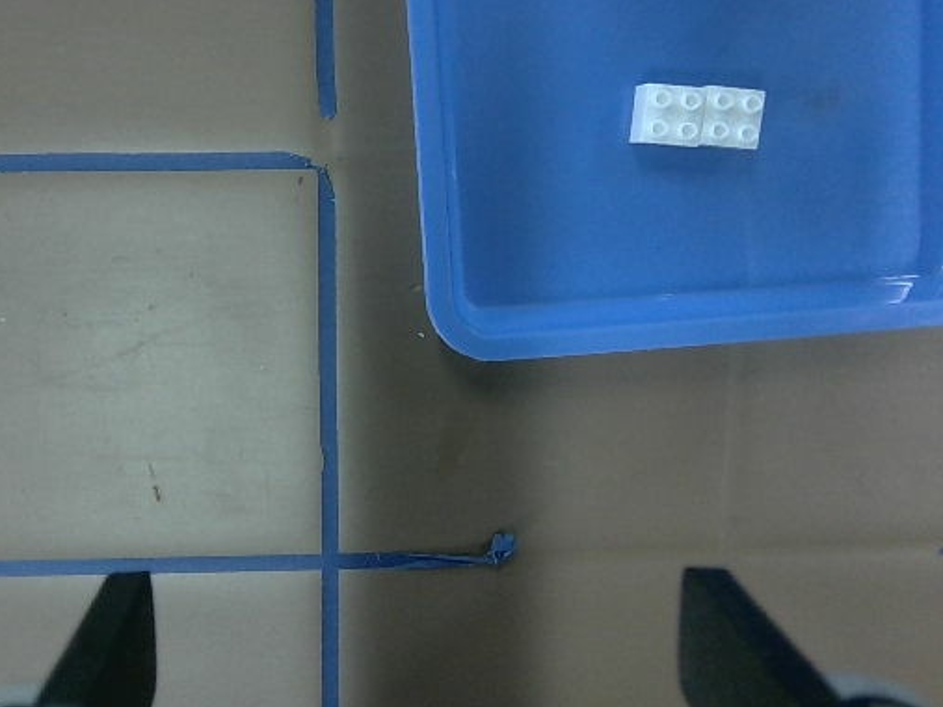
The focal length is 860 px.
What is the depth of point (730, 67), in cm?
48.4
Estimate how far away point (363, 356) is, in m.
0.50
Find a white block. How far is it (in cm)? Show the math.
Position in the image: (670, 112)
Edge pixels: (633, 112), (702, 117)
Apparent size = sqrt((702 - 633)^2 + (117 - 112)^2) = 69 px
Real size ≈ 3.7 cm
Distance from the camera = focal length * real size / apparent size = 860 * 3.7 / 69 = 46.1 cm
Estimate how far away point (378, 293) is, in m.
0.50
